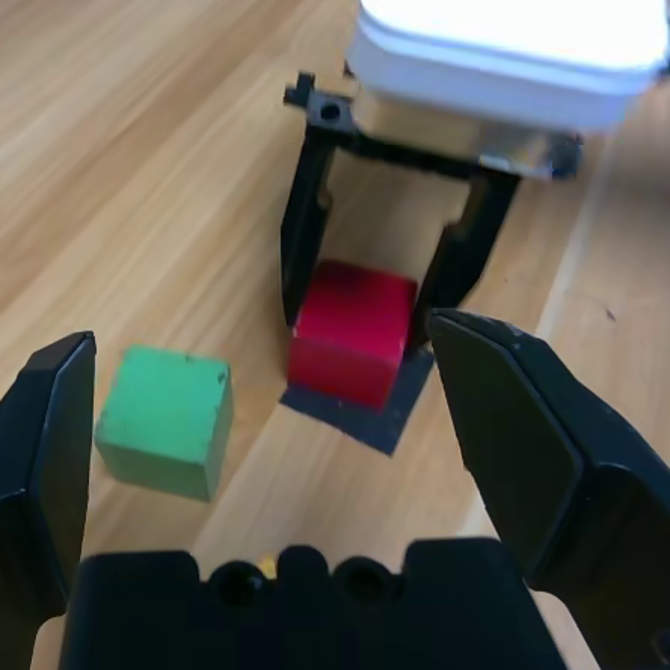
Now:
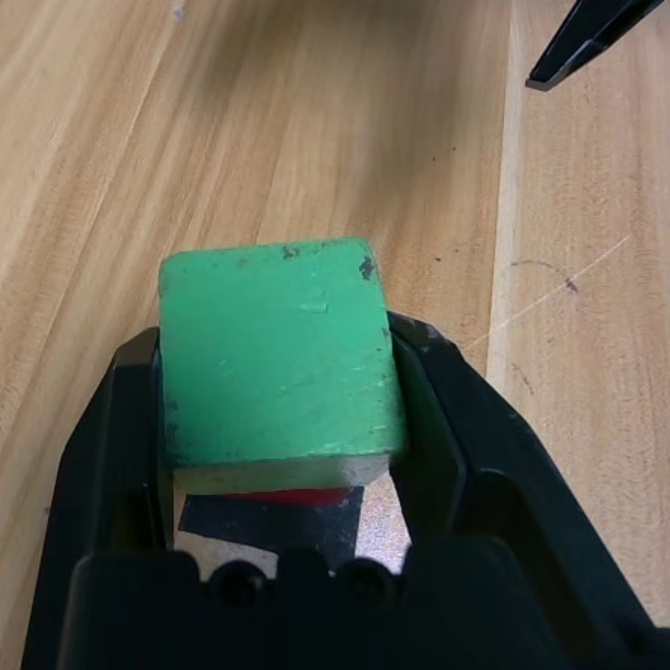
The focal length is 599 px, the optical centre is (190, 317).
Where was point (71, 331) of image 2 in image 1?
[229, 278]
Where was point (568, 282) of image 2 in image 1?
[608, 313]
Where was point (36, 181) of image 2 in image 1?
[225, 189]
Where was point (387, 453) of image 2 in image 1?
[408, 290]
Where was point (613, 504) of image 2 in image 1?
hidden
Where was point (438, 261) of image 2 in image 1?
[504, 283]
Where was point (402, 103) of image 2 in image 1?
hidden
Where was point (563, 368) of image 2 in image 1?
[590, 369]
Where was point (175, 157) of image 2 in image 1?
hidden
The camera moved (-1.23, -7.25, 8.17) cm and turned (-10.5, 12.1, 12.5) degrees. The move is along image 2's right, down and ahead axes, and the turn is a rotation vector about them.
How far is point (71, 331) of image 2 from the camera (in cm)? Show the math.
In image 1: (229, 278)
Lens distortion: small
Corrected for the turn = (229, 278) rotated by (10.5, -12.1, -12.5) degrees = (80, 171)
Parallax in y = 171 - 331 = -160 px
Pixels from centre = 171 - 317 = -146 px
Depth = (focal length * move down - pixels from centre * move ahead) / parallax = (599 * (-7.25) - (-146) * 8.17) / (-160) = (-4342.75 - (-1192.82)) / (-160) = -3149.93 / (-160) = 19.7 cm
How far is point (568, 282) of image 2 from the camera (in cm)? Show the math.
In image 1: (608, 313)
Lens distortion: small
Corrected for the turn = (608, 313) rotated by (10.5, -12.1, -12.5) degrees = (431, 138)
Parallax in y = 138 - 282 = -144 px
Pixels from centre = 138 - 317 = -179 px
Depth = (focal length * move down - pixels from centre * move ahead) / parallax = (599 * (-7.25) - (-179) * 8.17) / (-144) = (-4342.75 - (-1462.43)) / (-144) = -2880.32 / (-144) = 20.0 cm
